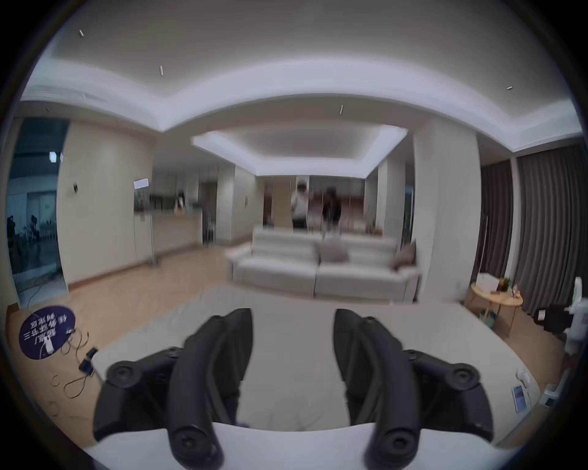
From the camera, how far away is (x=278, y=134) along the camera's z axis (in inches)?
130.19

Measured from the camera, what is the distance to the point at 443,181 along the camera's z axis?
143.4cm

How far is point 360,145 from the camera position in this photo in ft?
11.458

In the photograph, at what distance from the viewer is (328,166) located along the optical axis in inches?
208.40

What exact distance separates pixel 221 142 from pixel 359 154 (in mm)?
3534

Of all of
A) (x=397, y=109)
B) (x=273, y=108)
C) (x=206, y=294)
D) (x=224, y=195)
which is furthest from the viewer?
(x=224, y=195)

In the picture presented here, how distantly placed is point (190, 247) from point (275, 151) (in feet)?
11.318

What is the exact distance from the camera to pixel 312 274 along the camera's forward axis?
2109mm

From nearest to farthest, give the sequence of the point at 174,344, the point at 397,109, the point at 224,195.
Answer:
the point at 174,344
the point at 397,109
the point at 224,195

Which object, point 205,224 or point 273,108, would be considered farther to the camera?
point 205,224

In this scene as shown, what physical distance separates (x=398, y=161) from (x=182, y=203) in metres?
5.982

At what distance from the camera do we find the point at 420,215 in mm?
1887

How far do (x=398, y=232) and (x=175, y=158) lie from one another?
5.750m

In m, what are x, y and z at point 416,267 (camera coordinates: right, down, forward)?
(1.568, 0.414, 1.862)

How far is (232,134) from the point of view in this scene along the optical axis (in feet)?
10.465

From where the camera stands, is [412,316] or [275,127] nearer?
[412,316]

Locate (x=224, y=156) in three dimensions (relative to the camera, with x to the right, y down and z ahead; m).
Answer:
(-1.768, -2.012, 3.895)

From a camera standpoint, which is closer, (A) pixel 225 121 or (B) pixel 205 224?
(A) pixel 225 121

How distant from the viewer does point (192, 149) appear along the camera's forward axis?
310.9 centimetres

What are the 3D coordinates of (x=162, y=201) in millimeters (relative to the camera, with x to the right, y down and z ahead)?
(-4715, -1240, 5000)

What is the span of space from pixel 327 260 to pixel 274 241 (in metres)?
0.893

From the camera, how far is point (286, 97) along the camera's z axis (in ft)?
5.142

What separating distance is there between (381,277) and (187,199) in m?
6.088
